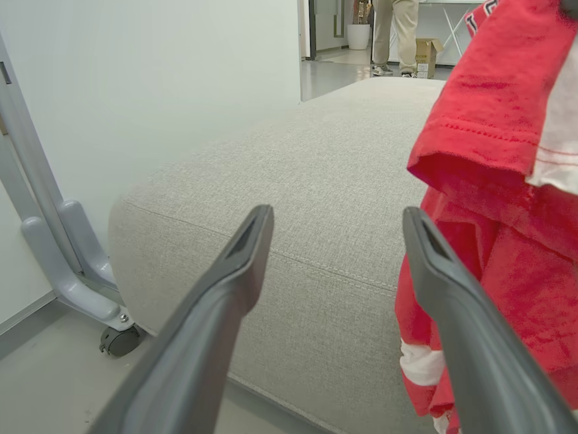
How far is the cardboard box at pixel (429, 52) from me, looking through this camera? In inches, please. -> 108 inches
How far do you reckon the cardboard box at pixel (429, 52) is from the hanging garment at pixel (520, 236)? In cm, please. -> 322 centimeters
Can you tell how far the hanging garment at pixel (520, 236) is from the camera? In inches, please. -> 5 inches
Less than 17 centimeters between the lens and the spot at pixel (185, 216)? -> no
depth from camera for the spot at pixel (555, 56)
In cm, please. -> 12 centimeters
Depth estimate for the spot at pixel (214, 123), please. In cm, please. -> 96 centimeters
